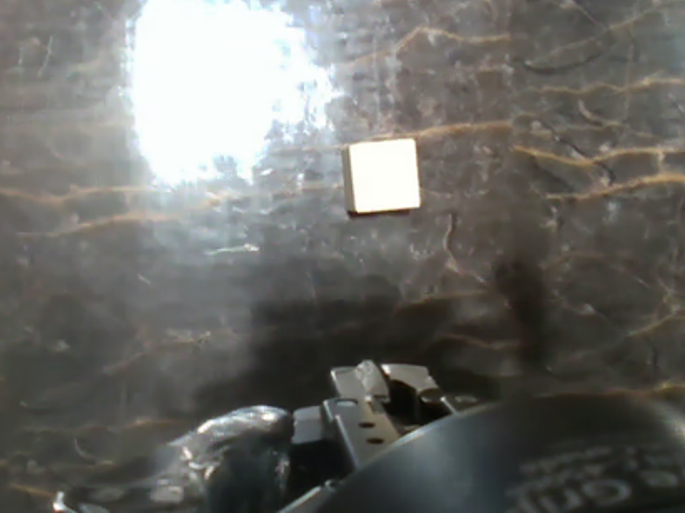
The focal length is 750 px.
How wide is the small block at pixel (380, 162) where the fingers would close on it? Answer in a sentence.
I'd say 0.032 metres.
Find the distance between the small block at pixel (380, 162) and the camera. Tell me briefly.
Around 0.340 metres.
